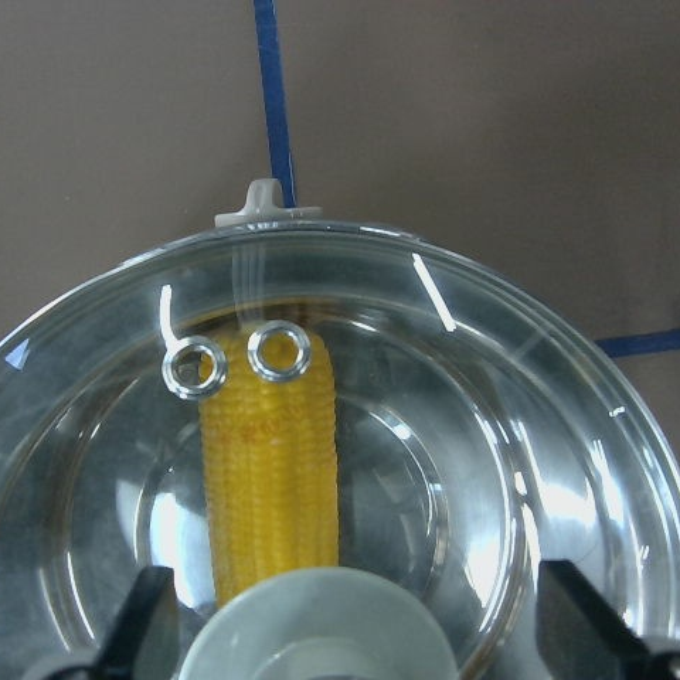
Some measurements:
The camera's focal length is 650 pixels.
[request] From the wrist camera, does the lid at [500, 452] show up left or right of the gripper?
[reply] Right
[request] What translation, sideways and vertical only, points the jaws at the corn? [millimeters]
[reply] Left by 24 mm, then up by 8 mm
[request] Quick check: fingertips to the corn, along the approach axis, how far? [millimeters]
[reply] 74 mm
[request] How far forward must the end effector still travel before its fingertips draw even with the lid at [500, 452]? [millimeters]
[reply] 101 mm
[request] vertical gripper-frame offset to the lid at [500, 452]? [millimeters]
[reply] Up by 5 mm
